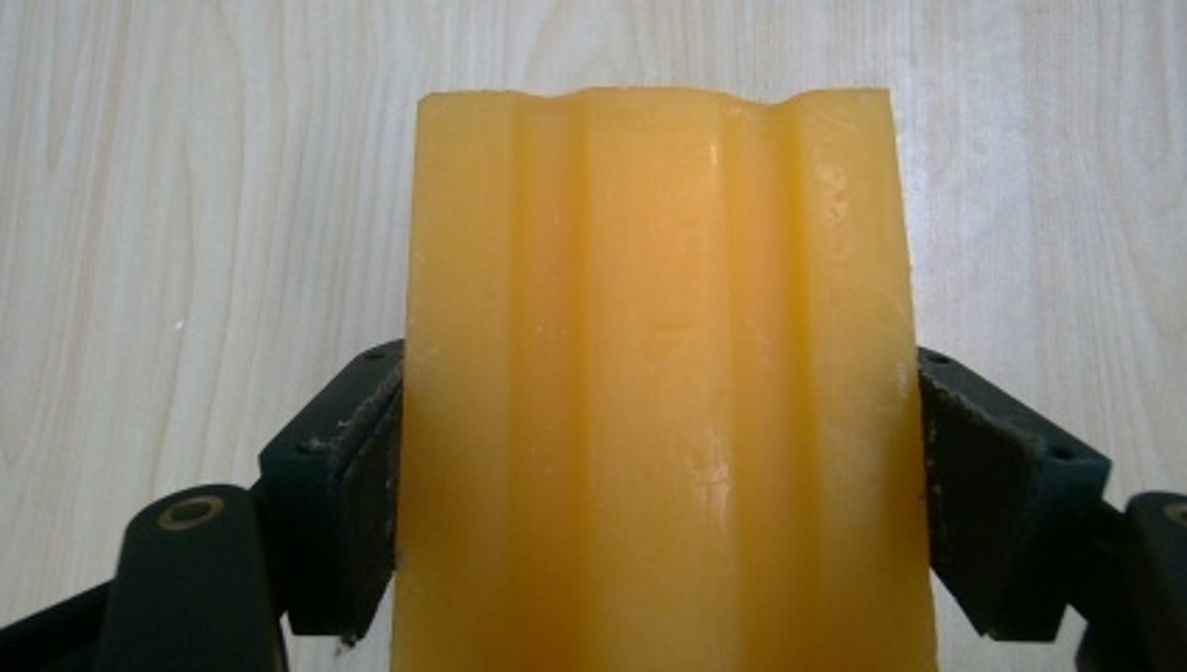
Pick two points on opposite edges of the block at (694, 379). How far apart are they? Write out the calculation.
Physical size ≈ 6.6 cm
Edge pixels: (404, 379), (916, 379)
Size in the image = 916 - 404 = 512 px
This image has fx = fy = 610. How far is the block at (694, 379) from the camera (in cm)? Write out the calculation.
Depth = focal length * physical size / size in the image = 610 * 6.6 / 512 = 7.9 cm
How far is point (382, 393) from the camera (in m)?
0.077
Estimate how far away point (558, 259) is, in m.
0.079
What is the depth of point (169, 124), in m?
0.207
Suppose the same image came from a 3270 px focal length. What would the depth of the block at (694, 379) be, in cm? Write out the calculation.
Depth = focal length * physical size / size in the image = 3270 * 6.6 / 512 = 42.2 cm
